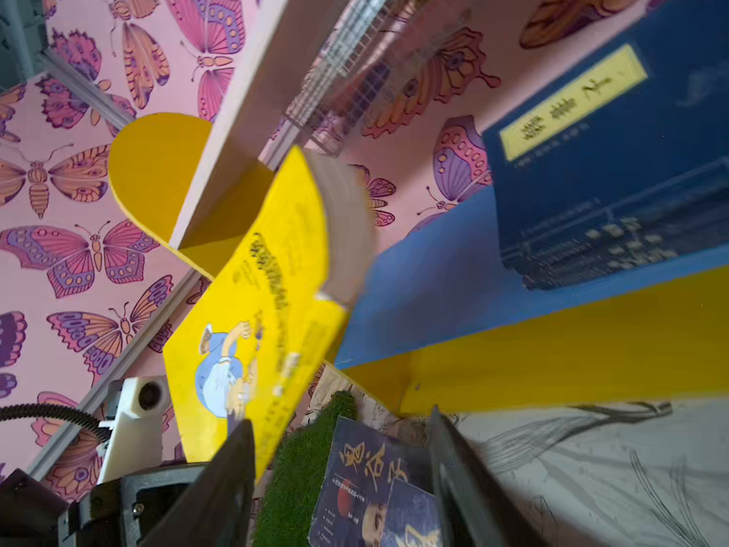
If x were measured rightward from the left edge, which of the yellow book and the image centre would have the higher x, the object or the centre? the centre
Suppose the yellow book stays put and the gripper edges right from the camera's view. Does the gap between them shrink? no
